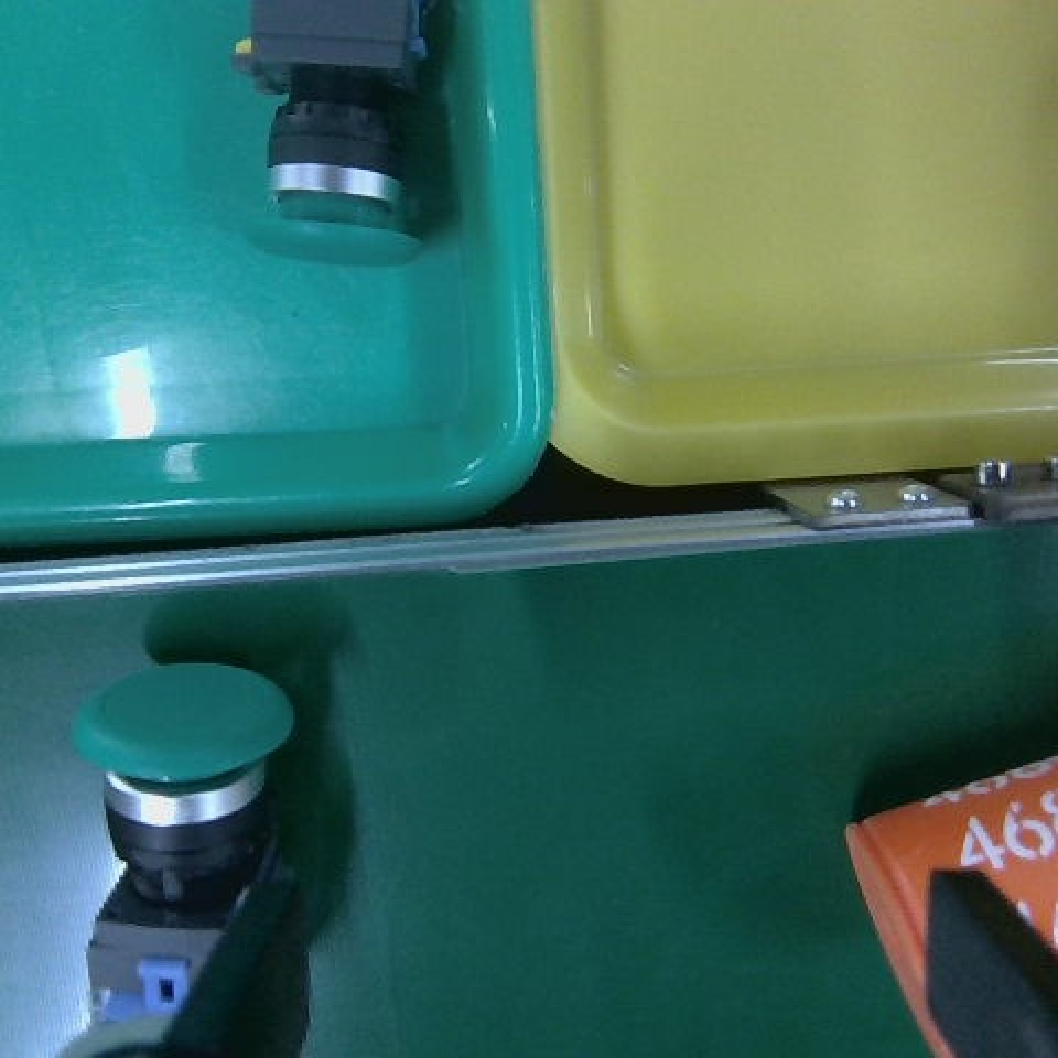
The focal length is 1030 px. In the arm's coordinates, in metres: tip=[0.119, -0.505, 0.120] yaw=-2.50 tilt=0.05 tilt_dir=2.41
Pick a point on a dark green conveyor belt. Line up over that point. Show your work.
Dark green conveyor belt: at (574, 728)
Going straight down, the gripper lands at: (580, 715)
Gap right in the image ≈ -0.002 m
Gap up in the image ≈ -0.004 m
Image right, in the arm's axes = (cos(yaw), sin(yaw)) = (cos(-2.50), sin(-2.50)) = (-0.801, -0.598)
Image up, in the arm's axes = (-sin(yaw), cos(yaw)) = (0.598, -0.801)
Move = gap right × image right + gap up × image up = -0.002 × (-0.801, -0.598) + (-0.004) × (0.598, -0.801) = (-0.001, 0.004) m
Target = tip + move = (0.119, -0.505) + (-0.001, 0.004) = (0.118, -0.501) m
Length of the move = √((-0.001)² + 0.004²) = 0.004 m
Already lined up (within 0.02 m)? 0.004 < 0.02, so yes
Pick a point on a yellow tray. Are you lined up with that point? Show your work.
Yellow tray: at (882, 397)
Going straight down, the gripper lands at: (580, 715)
Gap right in the image ≈ 0.074 m
Gap up in the image ≈ 0.073 m
Image right, in the arm's axes = (cos(yaw), sin(yaw)) = (cos(-2.50), sin(-2.50)) = (-0.801, -0.598)
Image up, in the arm's axes = (-sin(yaw), cos(yaw)) = (0.598, -0.801)
Move = gap right × image right + gap up × image up = 0.074 × (-0.801, -0.598) + 0.073 × (0.598, -0.801) = (-0.016, -0.103) m
Target = tip + move = (0.119, -0.505) + (-0.016, -0.103) = (0.103, -0.608) m
Length of the move = √((-0.016)² + (-0.103)²) = 0.104 m
Lined up (within 0.02 m)? 0.104 ≥ 0.02, so no
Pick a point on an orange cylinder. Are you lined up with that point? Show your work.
Orange cylinder: at (1056, 849)
Going straight down, the gripper lands at: (580, 715)
Gap right in the image ≈ 0.103 m
Gap up in the image ≈ -0.026 m
Image right, in the arm's axes = (cos(yaw), sin(yaw)) = (cos(-2.50), sin(-2.50)) = (-0.801, -0.598)
Image up, in the arm's axes = (-sin(yaw), cos(yaw)) = (0.598, -0.801)
Move = gap right × image right + gap up × image up = 0.103 × (-0.801, -0.598) + (-0.026) × (0.598, -0.801) = (-0.098, -0.041) m
Target = tip + move = (0.119, -0.505) + (-0.098, -0.041) = (0.021, -0.546) m
Length of the move = √((-0.098)² + (-0.041)²) = 0.106 m
Lined up (within 0.02 m)? 0.106 ≥ 0.02, so no
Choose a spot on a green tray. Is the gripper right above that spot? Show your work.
Green tray: at (45, 472)
Going straight down, the gripper lands at: (580, 715)
Gap right in the image ≈ -0.129 m
Gap up in the image ≈ 0.059 m
Image right, in the arm's axes = (cos(yaw), sin(yaw)) = (cos(-2.50), sin(-2.50)) = (-0.801, -0.598)
Image up, in the arm's axes = (-sin(yaw), cos(yaw)) = (0.598, -0.801)
Move = gap right × image right + gap up × image up = -0.129 × (-0.801, -0.598) + 0.059 × (0.598, -0.801) = (0.139, 0.030) m
Target = tip + move = (0.119, -0.505) + (0.139, 0.030) = (0.258, -0.475) m
Length of the move = √(0.139² + 0.030²) = 0.142 m
Lined up (within 0.02 m)? 0.142 ≥ 0.02, so no
